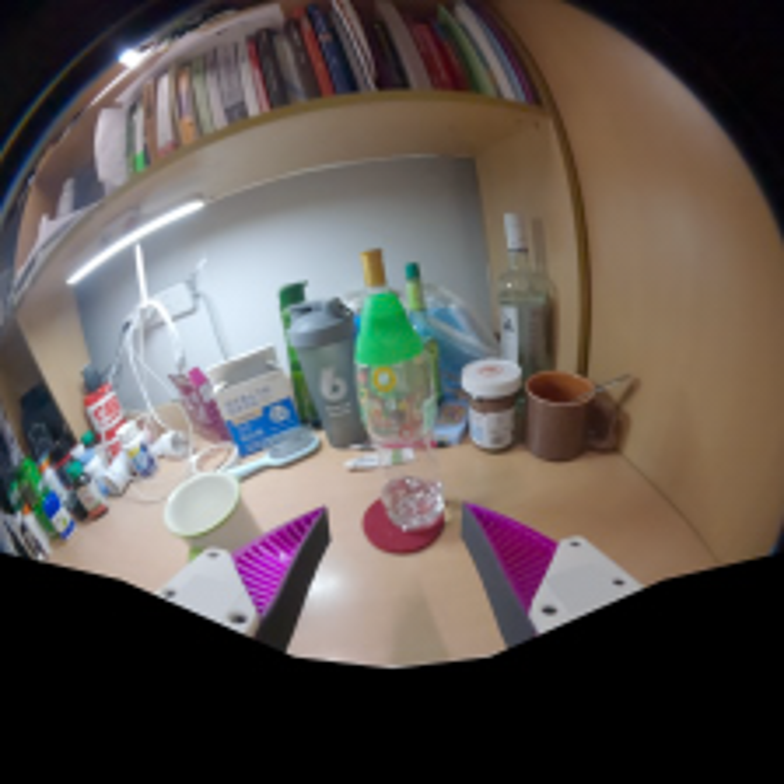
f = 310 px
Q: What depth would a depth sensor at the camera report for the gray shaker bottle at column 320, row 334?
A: 37.8 centimetres.
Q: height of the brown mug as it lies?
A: 8.9 centimetres.
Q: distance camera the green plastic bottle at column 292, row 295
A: 44.8 centimetres.
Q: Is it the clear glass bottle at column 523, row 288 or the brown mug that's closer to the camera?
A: The brown mug.
